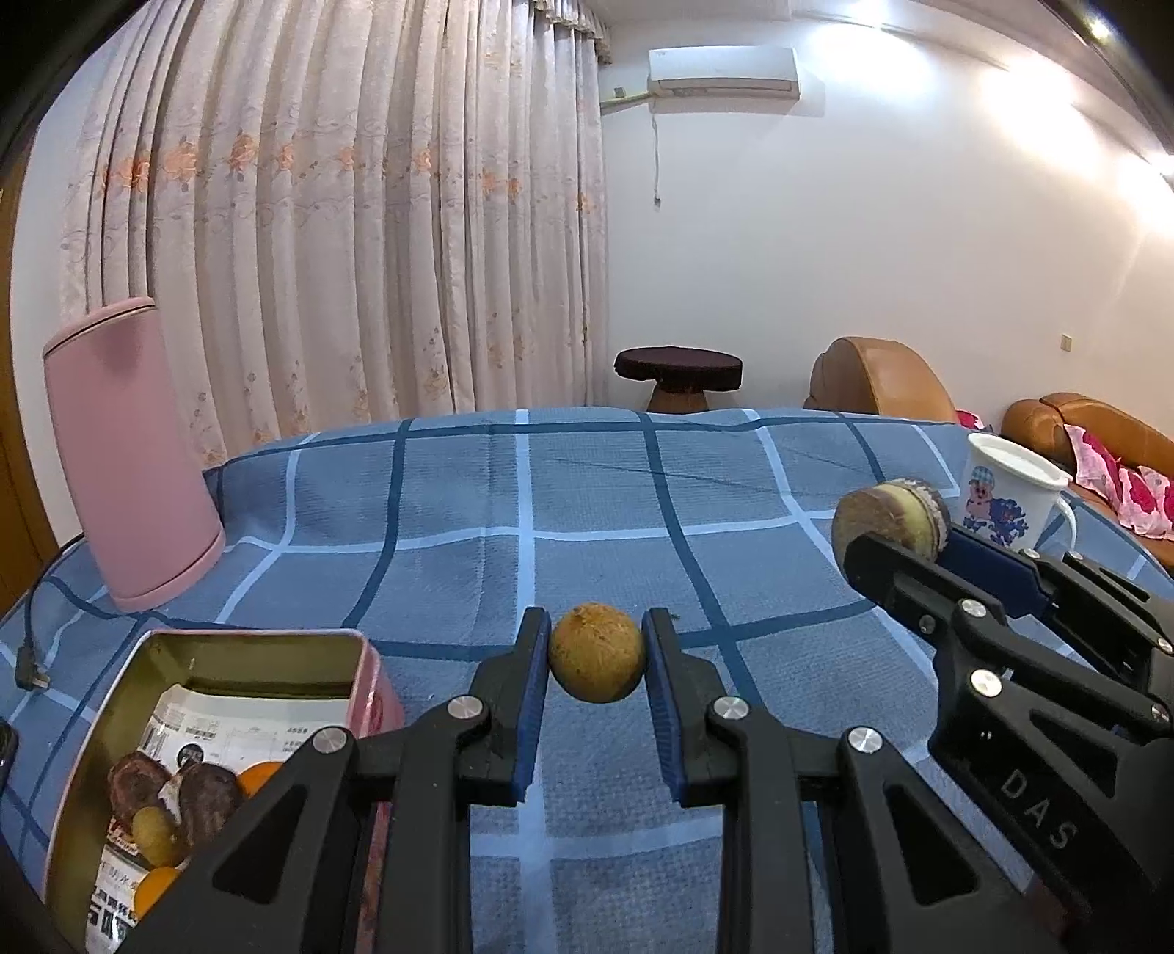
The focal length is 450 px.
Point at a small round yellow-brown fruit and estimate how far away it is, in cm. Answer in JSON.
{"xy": [596, 652], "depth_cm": 10.5}
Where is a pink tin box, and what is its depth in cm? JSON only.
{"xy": [367, 661], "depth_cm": 15.2}
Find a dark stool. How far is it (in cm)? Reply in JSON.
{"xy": [679, 371], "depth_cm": 193.9}
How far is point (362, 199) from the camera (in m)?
0.908
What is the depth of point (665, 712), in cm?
8.0
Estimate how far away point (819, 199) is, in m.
1.744
